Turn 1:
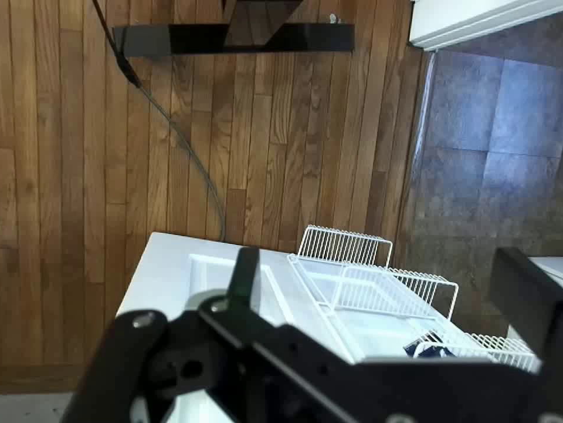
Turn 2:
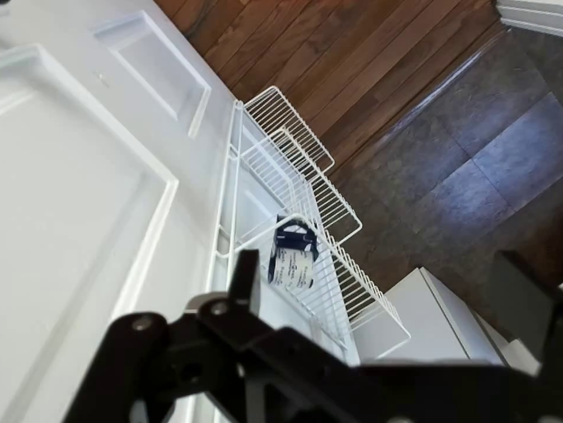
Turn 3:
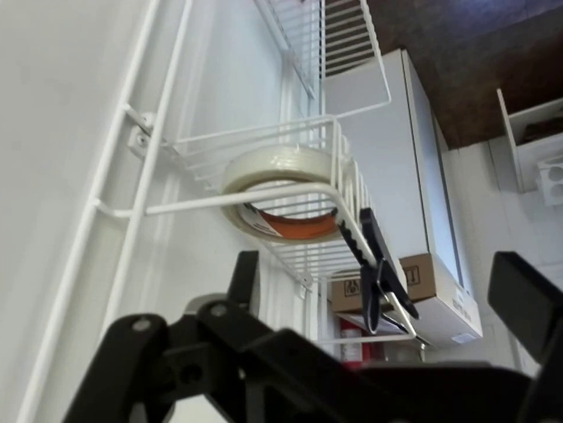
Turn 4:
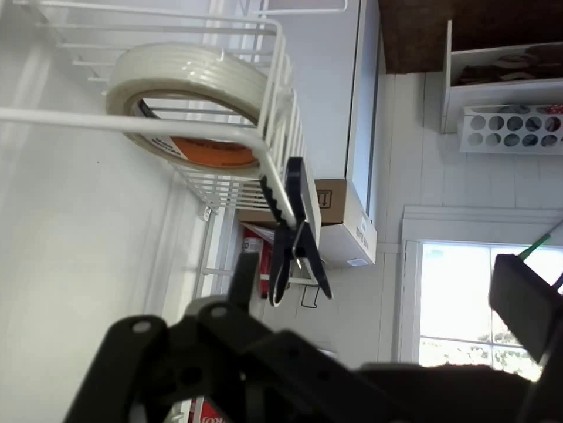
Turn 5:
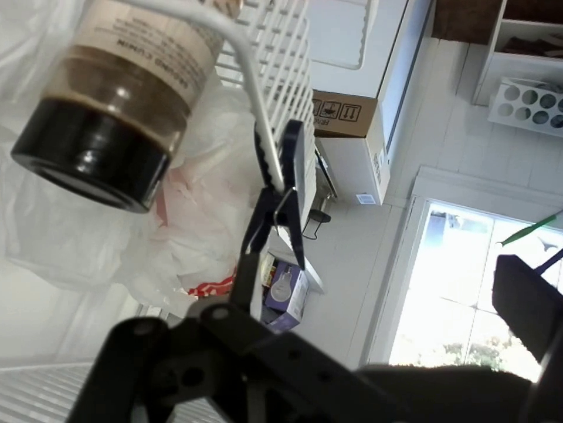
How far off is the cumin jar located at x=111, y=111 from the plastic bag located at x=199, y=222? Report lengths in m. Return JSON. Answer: {"value_m": 0.13}
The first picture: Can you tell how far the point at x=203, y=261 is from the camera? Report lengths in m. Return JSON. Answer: {"value_m": 1.17}
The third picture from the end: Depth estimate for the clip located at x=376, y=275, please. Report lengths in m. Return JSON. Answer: {"value_m": 0.26}
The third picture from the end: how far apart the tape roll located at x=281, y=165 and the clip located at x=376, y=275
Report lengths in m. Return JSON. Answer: {"value_m": 0.09}
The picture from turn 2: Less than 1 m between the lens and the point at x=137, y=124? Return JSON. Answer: {"value": true}
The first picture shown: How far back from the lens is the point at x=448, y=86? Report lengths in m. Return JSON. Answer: {"value_m": 1.41}
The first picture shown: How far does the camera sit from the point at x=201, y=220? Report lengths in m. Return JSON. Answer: {"value_m": 1.36}
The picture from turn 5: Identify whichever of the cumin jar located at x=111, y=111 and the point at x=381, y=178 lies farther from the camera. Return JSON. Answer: {"value": "point at x=381, y=178"}
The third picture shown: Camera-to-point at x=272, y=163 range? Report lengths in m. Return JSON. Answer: {"value_m": 0.25}
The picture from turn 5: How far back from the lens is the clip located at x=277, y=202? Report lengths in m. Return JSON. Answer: {"value_m": 0.20}
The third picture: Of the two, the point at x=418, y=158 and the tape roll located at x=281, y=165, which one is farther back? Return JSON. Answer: {"value": "point at x=418, y=158"}
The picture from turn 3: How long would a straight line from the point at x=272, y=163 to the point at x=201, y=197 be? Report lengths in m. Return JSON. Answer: {"value_m": 0.10}
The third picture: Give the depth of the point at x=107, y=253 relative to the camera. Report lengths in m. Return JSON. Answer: {"value_m": 0.25}
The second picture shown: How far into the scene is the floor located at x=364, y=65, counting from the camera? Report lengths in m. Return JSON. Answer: {"value_m": 1.25}
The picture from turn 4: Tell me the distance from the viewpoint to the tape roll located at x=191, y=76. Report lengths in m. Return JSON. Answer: {"value_m": 0.18}
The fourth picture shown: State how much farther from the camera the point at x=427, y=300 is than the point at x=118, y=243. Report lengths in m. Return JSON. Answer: {"value_m": 1.21}
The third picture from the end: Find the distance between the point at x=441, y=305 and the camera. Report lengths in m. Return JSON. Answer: {"value_m": 0.99}
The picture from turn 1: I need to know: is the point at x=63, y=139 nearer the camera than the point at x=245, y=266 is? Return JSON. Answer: {"value": false}
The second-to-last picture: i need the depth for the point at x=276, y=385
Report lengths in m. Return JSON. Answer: {"value_m": 0.09}
